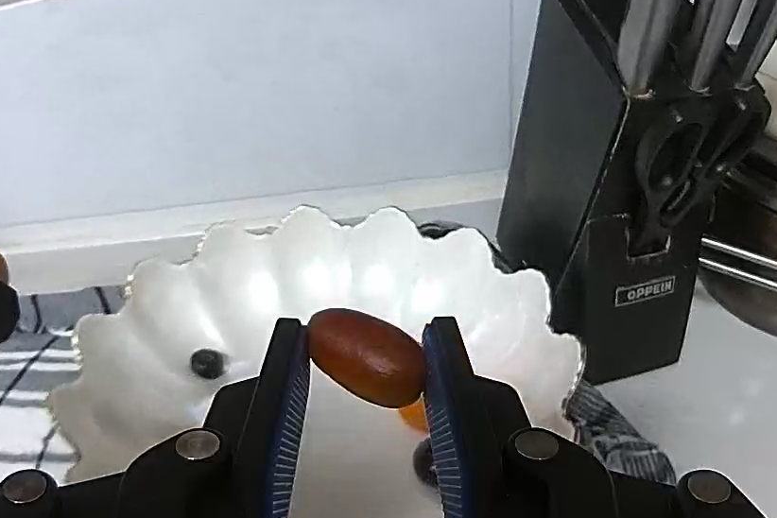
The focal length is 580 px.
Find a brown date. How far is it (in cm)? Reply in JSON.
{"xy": [374, 360], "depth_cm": 11.5}
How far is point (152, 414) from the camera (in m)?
0.32
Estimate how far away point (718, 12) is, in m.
0.21
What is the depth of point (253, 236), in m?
0.41
